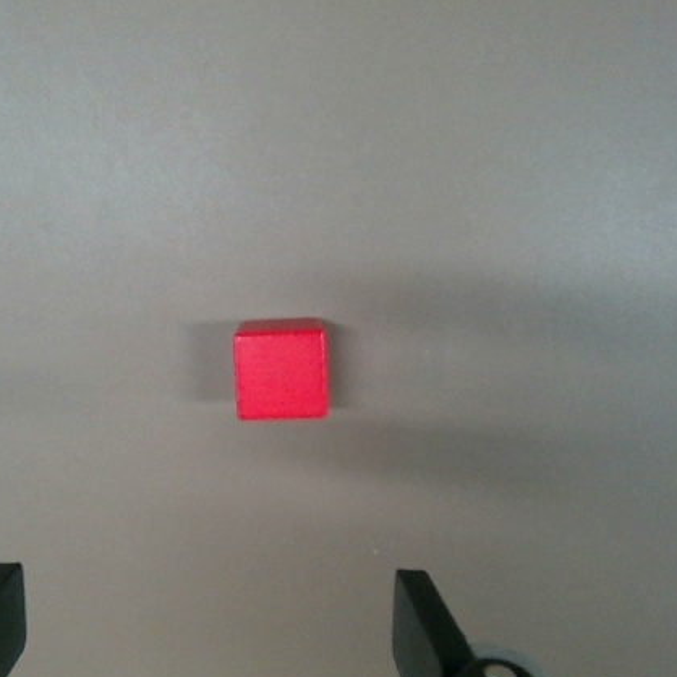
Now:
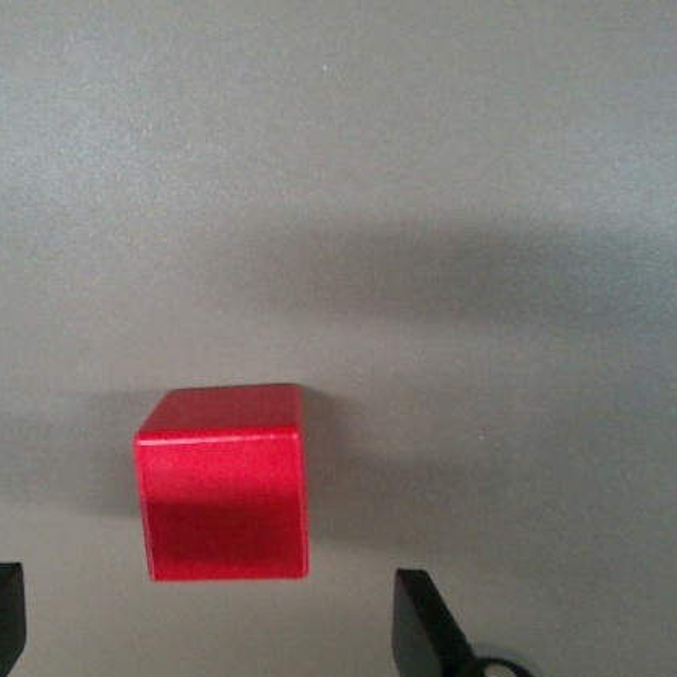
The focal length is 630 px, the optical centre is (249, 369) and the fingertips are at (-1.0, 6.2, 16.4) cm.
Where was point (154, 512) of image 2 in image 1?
[242, 376]
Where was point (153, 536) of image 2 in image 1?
[240, 391]
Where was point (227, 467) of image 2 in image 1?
[284, 350]
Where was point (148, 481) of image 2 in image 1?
[240, 358]
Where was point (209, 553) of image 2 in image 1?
[272, 401]
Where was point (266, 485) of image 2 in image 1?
[306, 361]
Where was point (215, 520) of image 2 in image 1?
[276, 381]
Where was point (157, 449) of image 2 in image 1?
[246, 341]
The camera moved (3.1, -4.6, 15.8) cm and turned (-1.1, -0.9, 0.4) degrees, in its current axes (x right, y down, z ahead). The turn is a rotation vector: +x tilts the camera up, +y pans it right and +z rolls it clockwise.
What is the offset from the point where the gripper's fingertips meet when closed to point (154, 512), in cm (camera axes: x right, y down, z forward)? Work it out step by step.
Match in image 1: (242, 376)
Lens distortion: small
Corrected for the turn = (242, 376) rotated by (1.1, 0.9, -0.4) degrees = (252, 364)
Parallax in y = 364 − 512 = -148 px
Pixels from centre = 364 − 369 = -5 px
Depth = (focal length × move down − pixels from centre × move ahead) ÷ parallax = (630 × (-4.6) − (-5) × 15.8) ÷ (-148) = (-2898 − (-79)) ÷ (-148) = -2819 ÷ (-148) = 19.0 cm
Right of the camera = (x − centre x) × depth ÷ focal length = (154 − 249) × 19.0 ÷ 630 = -2.9 cm
Down from the camera = (y − centre y) × depth ÷ focal length = (512 − 369) × 19.0 ÷ 630 = 4.3 cm
From the fingertips = (right, down, depth) − fingertips = (-2.9, 4.3, 19.0) − (-1.0, 6.2, 16.4) = (-1.9, -1.9, 2.6) cm
Between the fingers? no
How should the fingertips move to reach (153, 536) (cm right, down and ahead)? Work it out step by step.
Match in image 1: (240, 391)
Lens distortion: small
Corrected for the turn = (240, 391) rotated by (1.1, 0.9, -0.4) degrees = (250, 379)
Parallax in y = 379 − 536 = -157 px
Pixels from centre = 379 − 369 = 10 px
Depth = (focal length × move down − pixels from centre × move ahead) ÷ parallax = (630 × (-4.6) − 10 × 15.8) ÷ (-157) = (-2898 − 158) ÷ (-157) = -3056 ÷ (-157) = 19.5 cm
Right of the camera = (x − centre x) × depth ÷ focal length = (153 − 249) × 19.5 ÷ 630 = -3.0 cm
Down from the camera = (y − centre y) × depth ÷ focal length = (536 − 369) × 19.5 ÷ 630 = 5.2 cm
From the fingertips = (right, down, depth) − fingertips = (-3.0, 5.2, 19.5) − (-1.0, 6.2, 16.4) = (-2.0, -1.0, 3.1) cm
Between the fingers? no
